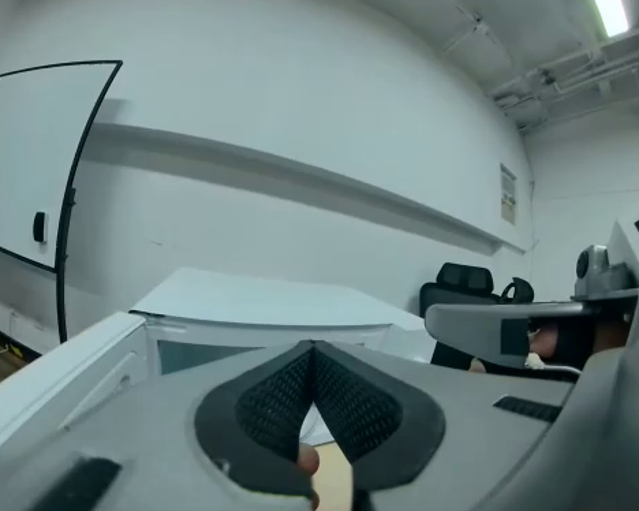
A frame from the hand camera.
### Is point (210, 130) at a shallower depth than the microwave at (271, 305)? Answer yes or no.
no

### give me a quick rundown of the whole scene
A gripper with dark textured fingers is in the foreground, in front of a white boxy appliance that looks like an open microwave. Behind it is a plain white wall with a long ledge and a whiteboard on the left. On the right there's a black office chair and part of another grey device, under a ceiling with exposed pipes and a light.

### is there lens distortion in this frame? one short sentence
Yes, straight edges like the wall ledge look curved, as with a wide-angle lens.

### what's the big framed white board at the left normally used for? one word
Writing

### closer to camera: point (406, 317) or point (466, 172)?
point (406, 317)

